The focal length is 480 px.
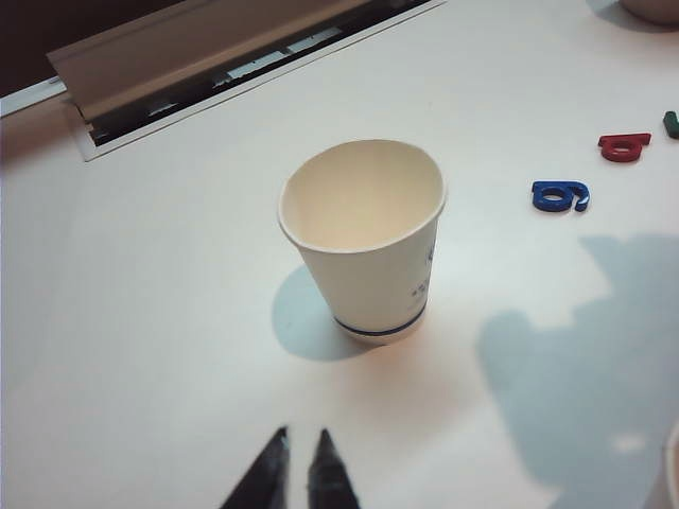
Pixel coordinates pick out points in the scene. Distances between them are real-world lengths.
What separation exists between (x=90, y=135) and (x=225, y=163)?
0.505ft

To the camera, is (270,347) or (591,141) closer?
(270,347)

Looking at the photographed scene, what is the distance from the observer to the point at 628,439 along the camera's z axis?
203 mm

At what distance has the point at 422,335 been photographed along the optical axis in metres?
0.251

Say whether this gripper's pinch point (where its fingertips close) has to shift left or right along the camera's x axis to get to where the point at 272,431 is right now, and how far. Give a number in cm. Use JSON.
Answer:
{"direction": "left", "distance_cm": 2.7}

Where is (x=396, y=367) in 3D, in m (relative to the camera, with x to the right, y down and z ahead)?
(0.024, 0.056, 0.241)

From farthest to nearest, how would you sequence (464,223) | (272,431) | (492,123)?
(492,123), (464,223), (272,431)

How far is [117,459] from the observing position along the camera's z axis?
9.14 inches

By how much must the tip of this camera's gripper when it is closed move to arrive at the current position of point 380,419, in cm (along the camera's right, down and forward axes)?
(2.4, 3.9, 13.1)

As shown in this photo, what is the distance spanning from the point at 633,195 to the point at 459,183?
0.339 feet

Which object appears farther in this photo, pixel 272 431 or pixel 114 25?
pixel 114 25

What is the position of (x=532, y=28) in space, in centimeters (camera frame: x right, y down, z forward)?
(17.1, -21.2, 45.1)

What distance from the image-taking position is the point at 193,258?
316 mm

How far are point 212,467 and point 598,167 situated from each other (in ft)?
0.946

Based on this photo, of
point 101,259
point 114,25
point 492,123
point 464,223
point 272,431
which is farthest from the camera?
point 114,25

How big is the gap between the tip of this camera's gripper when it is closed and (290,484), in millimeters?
134

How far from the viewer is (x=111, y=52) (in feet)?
1.535

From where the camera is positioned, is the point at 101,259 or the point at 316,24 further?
the point at 316,24

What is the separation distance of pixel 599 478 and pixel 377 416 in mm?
95

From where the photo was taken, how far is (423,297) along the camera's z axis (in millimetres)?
236

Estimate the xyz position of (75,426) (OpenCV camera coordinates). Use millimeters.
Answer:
(-139, 87, 247)

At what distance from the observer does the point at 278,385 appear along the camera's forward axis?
0.804 ft

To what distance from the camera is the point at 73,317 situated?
29.7cm

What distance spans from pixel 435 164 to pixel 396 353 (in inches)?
3.87

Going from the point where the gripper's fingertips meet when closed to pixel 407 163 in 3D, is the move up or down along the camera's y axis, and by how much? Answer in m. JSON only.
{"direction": "up", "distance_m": 0.081}

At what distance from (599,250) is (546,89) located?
170 mm

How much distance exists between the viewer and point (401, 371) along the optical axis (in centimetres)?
24.0
